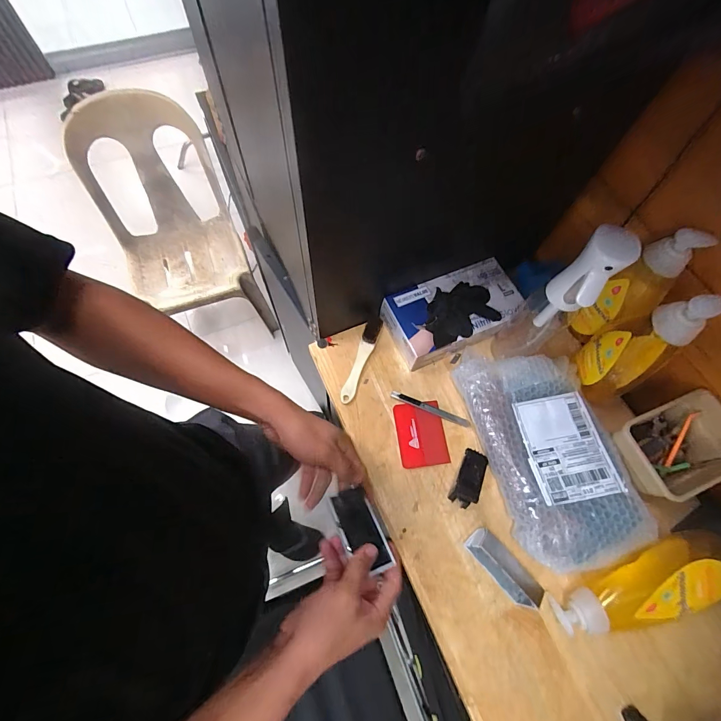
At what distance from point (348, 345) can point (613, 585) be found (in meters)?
0.51

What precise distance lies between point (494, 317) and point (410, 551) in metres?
0.38

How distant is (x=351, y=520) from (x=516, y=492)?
24.1 centimetres

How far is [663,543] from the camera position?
1.588 feet

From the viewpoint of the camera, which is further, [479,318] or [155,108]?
[155,108]

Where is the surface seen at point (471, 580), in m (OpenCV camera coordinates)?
(0.154, 0.306, 0.497)

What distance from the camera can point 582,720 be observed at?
446 millimetres

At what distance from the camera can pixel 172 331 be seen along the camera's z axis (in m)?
0.39

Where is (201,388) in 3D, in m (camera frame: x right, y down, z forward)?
(-0.173, 0.030, 0.391)

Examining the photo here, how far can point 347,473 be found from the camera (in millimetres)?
424

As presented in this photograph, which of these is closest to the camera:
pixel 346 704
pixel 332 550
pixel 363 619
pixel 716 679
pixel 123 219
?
pixel 363 619

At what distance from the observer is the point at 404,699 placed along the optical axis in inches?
33.24

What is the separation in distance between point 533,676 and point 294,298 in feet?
2.35

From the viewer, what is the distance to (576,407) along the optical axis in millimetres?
542

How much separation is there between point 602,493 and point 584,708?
10.36 inches

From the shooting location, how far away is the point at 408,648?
0.90 m

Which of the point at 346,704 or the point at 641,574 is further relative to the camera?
the point at 346,704

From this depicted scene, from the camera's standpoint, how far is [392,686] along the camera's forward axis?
34.28 inches

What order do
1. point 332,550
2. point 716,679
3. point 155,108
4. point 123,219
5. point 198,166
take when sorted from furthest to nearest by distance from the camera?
point 198,166 > point 123,219 > point 155,108 > point 716,679 > point 332,550

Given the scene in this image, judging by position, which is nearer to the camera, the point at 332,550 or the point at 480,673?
the point at 332,550

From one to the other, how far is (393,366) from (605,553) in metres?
0.39

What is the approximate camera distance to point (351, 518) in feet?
1.37

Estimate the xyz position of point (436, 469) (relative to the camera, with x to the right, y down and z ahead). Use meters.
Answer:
(0.117, 0.168, 0.552)
